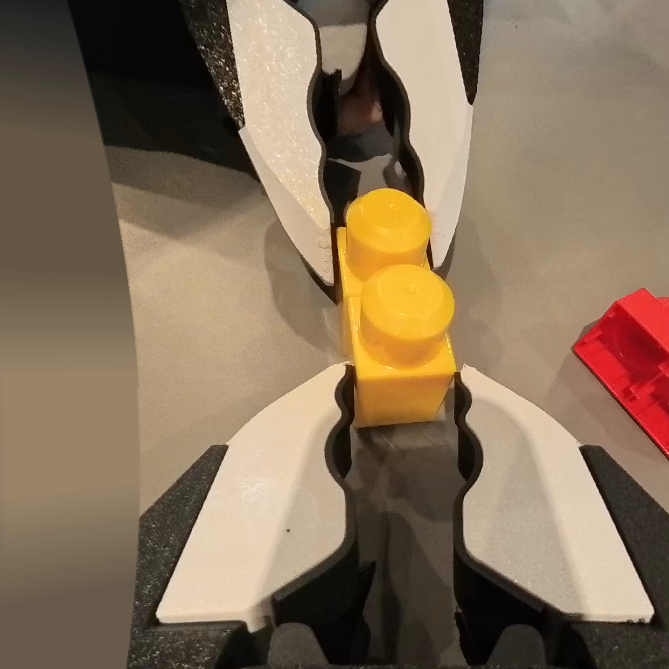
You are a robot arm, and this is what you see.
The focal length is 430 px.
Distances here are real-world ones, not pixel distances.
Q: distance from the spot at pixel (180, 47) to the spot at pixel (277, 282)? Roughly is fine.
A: 0.15 m
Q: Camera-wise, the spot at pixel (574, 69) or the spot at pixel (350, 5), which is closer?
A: The spot at pixel (350, 5)
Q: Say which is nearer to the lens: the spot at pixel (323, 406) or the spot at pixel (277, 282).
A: The spot at pixel (323, 406)
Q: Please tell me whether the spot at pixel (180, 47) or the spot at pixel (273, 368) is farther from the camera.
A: The spot at pixel (180, 47)
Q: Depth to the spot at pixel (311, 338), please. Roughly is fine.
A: 0.18 m
